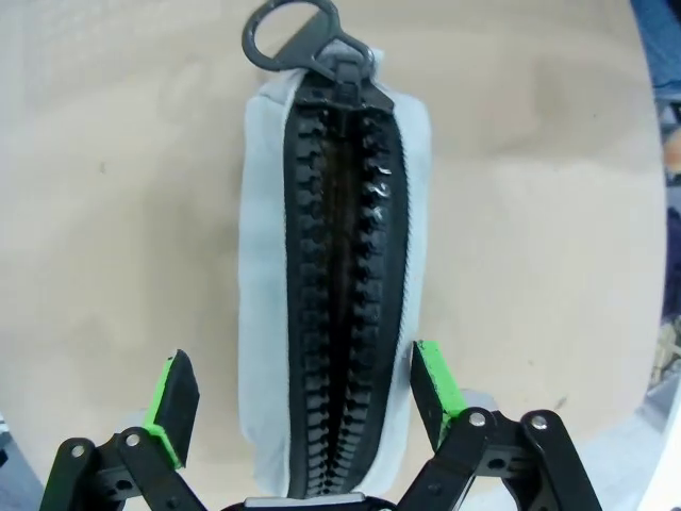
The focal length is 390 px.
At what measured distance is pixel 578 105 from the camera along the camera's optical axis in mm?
189

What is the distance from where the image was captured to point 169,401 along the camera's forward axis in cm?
10.2

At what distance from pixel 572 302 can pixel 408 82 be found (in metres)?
0.17

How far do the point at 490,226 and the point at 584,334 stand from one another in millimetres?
104

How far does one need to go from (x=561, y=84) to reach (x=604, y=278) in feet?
0.41

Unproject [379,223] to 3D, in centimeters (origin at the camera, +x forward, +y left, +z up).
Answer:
(11.9, -1.4, 1.4)

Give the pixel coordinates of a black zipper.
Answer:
(332,266)

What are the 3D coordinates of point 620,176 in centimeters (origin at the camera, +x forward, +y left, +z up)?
(19.5, -18.2, 5.8)

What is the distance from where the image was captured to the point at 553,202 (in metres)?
0.20

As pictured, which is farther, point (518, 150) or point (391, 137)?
point (518, 150)

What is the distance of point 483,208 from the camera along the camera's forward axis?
0.682ft

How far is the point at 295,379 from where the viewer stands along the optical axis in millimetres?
128

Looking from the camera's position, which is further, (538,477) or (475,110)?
(475,110)

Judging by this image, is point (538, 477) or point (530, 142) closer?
point (538, 477)

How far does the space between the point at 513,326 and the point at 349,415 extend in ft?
0.46

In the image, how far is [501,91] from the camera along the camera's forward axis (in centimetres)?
19.2

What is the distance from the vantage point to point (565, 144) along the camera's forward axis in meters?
0.20

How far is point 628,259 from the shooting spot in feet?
0.68
